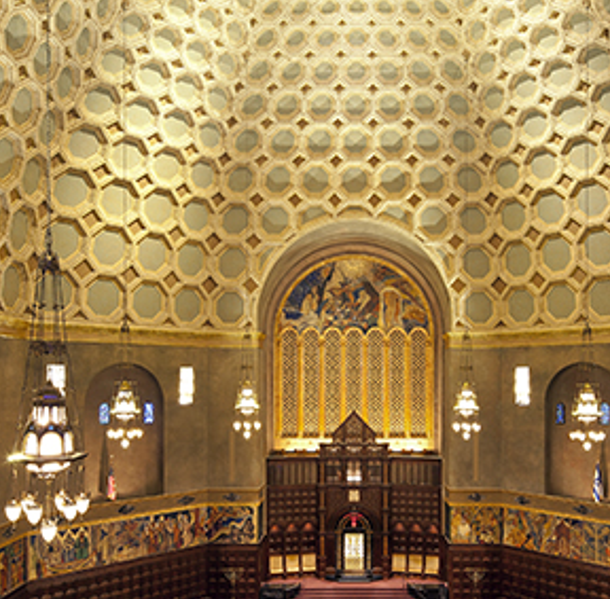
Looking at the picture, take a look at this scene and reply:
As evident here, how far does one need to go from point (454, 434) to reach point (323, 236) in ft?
23.8

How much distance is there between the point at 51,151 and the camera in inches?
862

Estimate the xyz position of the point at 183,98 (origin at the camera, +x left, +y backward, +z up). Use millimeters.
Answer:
(3361, -23841, 5580)

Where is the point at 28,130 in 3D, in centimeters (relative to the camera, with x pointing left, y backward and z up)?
(655, -2080, 406)

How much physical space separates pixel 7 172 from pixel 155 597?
12.5 m

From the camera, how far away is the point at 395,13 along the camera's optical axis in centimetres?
2312

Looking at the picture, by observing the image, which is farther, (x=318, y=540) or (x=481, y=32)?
(x=318, y=540)

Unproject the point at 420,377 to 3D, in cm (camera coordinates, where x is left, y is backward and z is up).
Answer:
(-379, -2895, -247)

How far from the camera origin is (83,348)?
24777 millimetres

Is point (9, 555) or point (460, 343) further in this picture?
point (460, 343)

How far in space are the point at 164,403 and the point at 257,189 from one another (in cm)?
687

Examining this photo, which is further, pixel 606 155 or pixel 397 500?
pixel 397 500

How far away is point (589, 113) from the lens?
21996 millimetres

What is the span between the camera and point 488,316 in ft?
87.2

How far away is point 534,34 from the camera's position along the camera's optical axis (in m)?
21.9

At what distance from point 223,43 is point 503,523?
52.6ft

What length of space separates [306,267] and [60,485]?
9.87 m

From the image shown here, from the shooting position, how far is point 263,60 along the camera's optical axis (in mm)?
24095

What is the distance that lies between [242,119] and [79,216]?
5.41m

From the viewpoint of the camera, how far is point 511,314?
1036 inches

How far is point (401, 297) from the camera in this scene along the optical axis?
2889 centimetres
